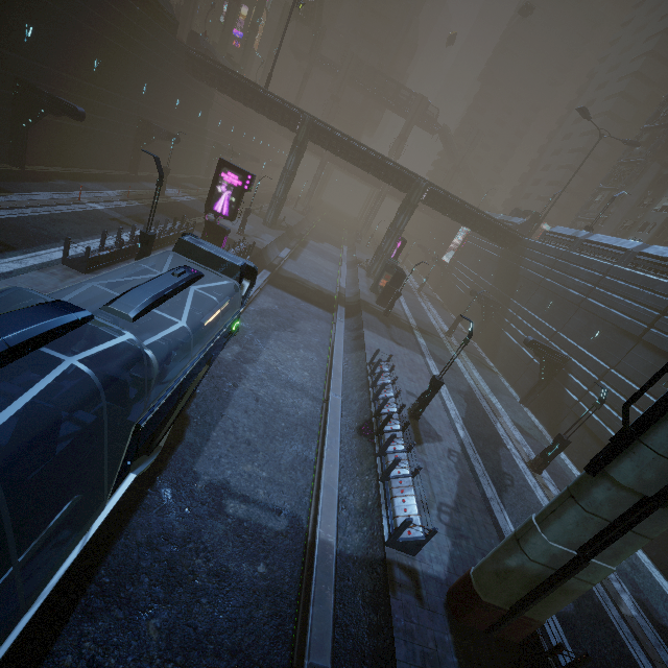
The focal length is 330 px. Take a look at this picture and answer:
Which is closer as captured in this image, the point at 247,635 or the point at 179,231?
the point at 247,635

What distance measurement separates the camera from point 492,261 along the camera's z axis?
4203 centimetres

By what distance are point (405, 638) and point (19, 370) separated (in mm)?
10096

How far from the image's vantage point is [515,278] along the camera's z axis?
35.9 metres

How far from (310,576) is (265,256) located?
87.9 feet

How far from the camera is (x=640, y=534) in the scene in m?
7.24

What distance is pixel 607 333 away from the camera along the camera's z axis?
22.9m

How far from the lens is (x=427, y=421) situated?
17.2 m

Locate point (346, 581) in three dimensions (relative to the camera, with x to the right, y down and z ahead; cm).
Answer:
(33, 692, 932)

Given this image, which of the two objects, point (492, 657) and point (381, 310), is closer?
point (492, 657)

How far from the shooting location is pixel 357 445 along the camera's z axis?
46.4 feet

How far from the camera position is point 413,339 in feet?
91.5

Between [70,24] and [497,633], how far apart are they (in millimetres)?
35440

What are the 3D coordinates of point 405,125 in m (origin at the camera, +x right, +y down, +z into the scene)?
(15.48, -45.08, 72.31)

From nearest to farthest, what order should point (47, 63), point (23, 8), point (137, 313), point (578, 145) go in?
point (137, 313)
point (23, 8)
point (47, 63)
point (578, 145)

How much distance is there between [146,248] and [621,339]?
2833cm

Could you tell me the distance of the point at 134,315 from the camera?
6.30m

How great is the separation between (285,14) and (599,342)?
75.9 meters

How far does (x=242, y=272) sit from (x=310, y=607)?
908cm

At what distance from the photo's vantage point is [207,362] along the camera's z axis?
9742 millimetres

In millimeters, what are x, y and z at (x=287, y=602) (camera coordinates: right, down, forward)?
(-1171, 6777, 8422)

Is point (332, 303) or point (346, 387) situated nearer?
point (346, 387)

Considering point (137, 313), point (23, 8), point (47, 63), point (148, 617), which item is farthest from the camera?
point (47, 63)
